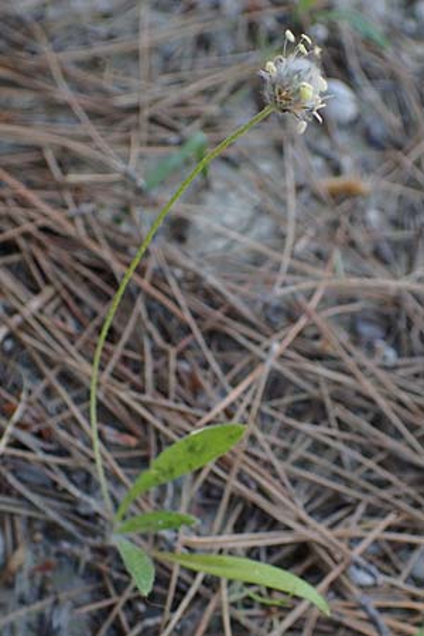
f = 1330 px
If you stretched a string from the green leaf near (248, 574) straight to the flower head near (296, 81), how long would it be?

Somewhere around 0.106 meters.

Estimate how far from the lens the green leaf near (248, 574) is.

The camera is 0.284 meters from the green leaf near (248, 574).

Q: distance between pixel (17, 75) and pixel (356, 331)?

Roughly 0.126 meters.

